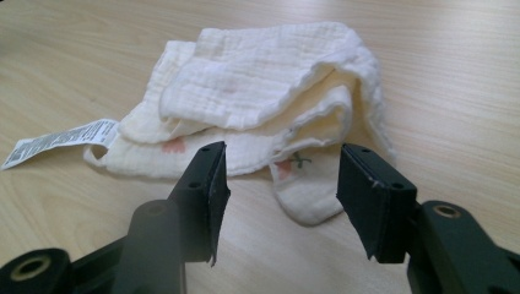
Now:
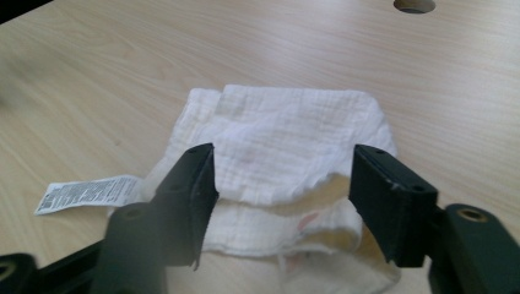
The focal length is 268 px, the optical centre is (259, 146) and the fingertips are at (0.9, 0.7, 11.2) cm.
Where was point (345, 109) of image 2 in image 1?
[323, 37]
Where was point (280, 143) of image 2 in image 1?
[262, 72]
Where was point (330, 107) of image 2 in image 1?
[309, 36]
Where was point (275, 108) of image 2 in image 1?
[254, 44]
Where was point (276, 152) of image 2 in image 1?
[259, 80]
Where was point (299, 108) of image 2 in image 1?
[279, 40]
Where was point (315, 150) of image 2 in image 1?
[298, 75]
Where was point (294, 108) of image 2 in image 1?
[274, 41]
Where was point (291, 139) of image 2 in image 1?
[273, 67]
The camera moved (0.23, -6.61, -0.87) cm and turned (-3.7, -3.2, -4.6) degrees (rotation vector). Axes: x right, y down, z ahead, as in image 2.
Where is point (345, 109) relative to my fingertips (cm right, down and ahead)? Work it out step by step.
In image 1: (323, 37)
Lens distortion: small
Corrected for the turn = (323, 37) rotated by (3.7, 3.2, 4.6) degrees = (351, 21)
Parallax in y = 21 - 109 = -88 px
Pixels from centre = 21 - 146 = -125 px
Depth = (focal length × move down - pixels from centre × move ahead) / parallax = (268 × (-6.61) - (-125) × (-0.87)) / (-88) = (-1771.48 - 108.75) / (-88) = -1880.23 / (-88) = 21.4 cm
Right of the camera = (x - centre x) × depth / focal length = (345 - 259) × 21.4 / 268 = 6.9 cm
Down from the camera = (y - centre y) × depth / focal length = (109 - 146) × 21.4 / 268 = -3.0 cm
Offset = (right, down, depth) - fingertips = (6.9, -3.0, 21.4) - (0.9, 0.7, 11.2) = (6.0, -3.7, 10.2) cm
Would the fingertips close on that exact spot? no
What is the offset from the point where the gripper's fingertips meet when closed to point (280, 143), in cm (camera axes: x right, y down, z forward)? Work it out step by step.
In image 1: (262, 72)
Lens distortion: small
Corrected for the turn = (262, 72) rotated by (3.7, 3.2, 4.6) degrees = (284, 54)
Parallax in y = 54 - 143 = -89 px
Pixels from centre = 54 - 146 = -92 px
Depth = (focal length × move down - pixels from centre × move ahead) / parallax = (268 × (-6.61) - (-92) × (-0.87)) / (-89) = (-1771.48 - 80.04) / (-89) = -1851.52 / (-89) = 20.8 cm
Right of the camera = (x - centre x) × depth / focal length = (280 - 259) × 20.8 / 268 = 1.6 cm
Down from the camera = (y - centre y) × depth / focal length = (143 - 146) × 20.8 / 268 = -0.2 cm
Offset = (right, down, depth) - fingertips = (1.6, -0.2, 20.8) - (0.9, 0.7, 11.2) = (0.7, -0.9, 9.6) cm
Would the fingertips close on that exact spot? no
